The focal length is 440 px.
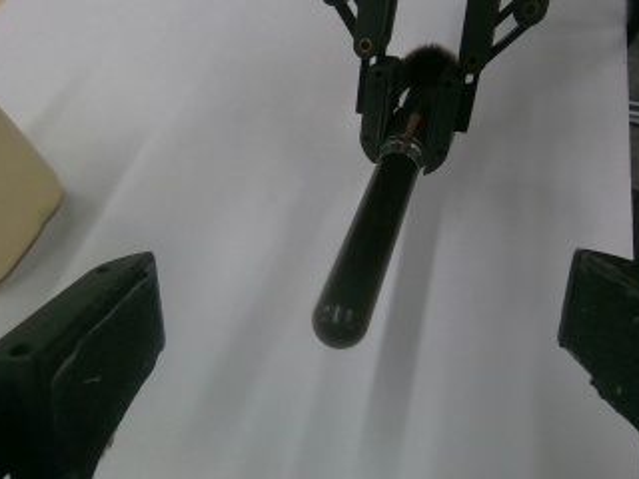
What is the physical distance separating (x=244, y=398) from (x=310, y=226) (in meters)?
0.10

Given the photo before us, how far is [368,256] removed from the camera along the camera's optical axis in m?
0.13

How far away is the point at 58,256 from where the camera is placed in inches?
9.22

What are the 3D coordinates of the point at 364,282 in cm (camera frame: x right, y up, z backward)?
(1.3, -1.2, -12.5)

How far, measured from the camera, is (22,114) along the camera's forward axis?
294mm

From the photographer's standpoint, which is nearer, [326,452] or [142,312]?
[142,312]

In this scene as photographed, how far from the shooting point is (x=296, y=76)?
304mm

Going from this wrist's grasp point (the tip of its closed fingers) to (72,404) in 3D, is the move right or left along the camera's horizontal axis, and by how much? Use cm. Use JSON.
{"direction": "left", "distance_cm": 4.5}

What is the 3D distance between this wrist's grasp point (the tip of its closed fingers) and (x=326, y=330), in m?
0.02

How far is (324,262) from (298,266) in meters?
0.01

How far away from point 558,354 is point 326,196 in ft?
0.46

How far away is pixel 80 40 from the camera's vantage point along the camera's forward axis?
0.34 m

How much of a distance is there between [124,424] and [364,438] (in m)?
0.10

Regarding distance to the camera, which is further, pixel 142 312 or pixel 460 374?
pixel 460 374

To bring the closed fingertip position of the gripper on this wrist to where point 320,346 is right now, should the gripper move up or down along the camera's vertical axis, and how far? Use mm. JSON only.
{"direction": "down", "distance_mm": 43}

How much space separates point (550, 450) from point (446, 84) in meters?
0.15

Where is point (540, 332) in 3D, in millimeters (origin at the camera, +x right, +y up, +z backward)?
(103, -44, -202)

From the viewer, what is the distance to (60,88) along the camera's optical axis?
30.6 cm

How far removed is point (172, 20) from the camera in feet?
1.13

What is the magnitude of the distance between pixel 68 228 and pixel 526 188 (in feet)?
0.85

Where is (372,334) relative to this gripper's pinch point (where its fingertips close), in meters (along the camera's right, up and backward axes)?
(0.016, -0.037, -0.091)

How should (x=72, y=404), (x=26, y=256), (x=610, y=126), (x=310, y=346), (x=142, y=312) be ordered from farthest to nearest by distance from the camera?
(x=610, y=126) → (x=26, y=256) → (x=310, y=346) → (x=142, y=312) → (x=72, y=404)

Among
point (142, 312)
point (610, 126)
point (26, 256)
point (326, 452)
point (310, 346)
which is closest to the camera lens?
point (142, 312)

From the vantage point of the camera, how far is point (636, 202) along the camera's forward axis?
1.030 feet

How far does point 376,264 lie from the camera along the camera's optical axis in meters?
0.13

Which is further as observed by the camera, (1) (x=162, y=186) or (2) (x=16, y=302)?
(1) (x=162, y=186)

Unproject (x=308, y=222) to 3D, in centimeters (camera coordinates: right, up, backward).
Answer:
(-0.6, 0.9, -24.0)
